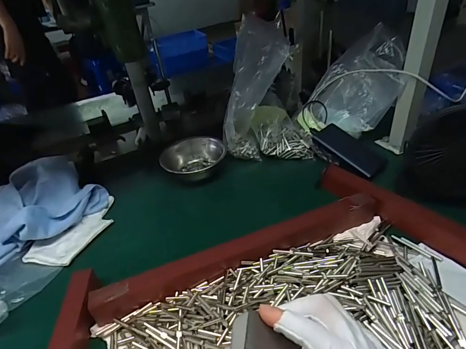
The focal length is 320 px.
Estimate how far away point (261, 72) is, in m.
0.566
